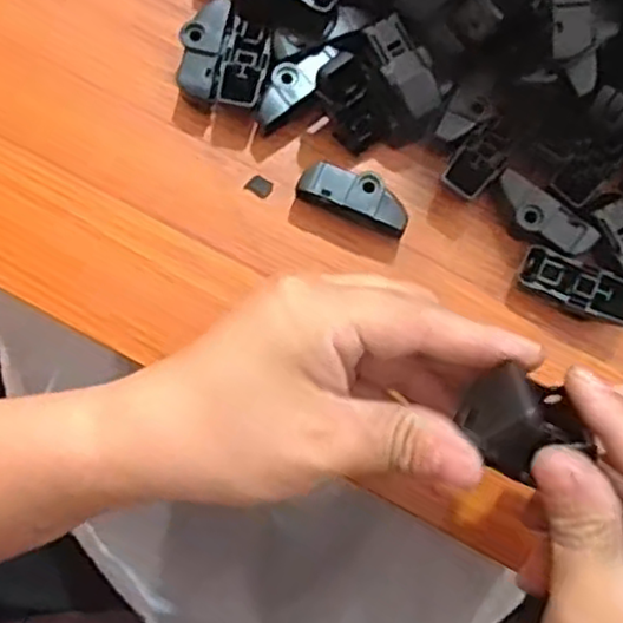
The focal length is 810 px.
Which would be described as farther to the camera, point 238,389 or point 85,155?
point 85,155

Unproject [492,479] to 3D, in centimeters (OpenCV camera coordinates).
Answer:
(6.9, 6.3, 31.6)

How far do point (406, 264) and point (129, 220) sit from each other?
116 mm

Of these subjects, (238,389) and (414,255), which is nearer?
(238,389)

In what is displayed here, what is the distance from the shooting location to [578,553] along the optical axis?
23.4 cm

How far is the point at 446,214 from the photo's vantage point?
13.12 inches

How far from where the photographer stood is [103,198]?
0.332 meters

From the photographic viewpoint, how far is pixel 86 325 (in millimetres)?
330

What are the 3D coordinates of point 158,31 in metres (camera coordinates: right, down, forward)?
(-0.067, -0.123, 0.343)

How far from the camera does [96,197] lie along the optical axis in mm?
331

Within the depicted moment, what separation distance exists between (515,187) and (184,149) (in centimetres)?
13.6

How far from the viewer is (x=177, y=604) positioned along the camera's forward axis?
0.470 m

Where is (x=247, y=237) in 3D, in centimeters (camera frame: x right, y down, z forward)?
(-2.7, -3.1, 33.3)

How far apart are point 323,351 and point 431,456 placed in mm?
45

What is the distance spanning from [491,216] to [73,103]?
18.1 cm

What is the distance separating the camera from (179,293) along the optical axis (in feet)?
1.091

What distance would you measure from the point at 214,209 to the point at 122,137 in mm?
50

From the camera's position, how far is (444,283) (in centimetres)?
33.1

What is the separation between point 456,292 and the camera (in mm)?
331

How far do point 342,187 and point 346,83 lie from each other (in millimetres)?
40

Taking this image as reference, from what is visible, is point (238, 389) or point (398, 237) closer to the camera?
point (238, 389)
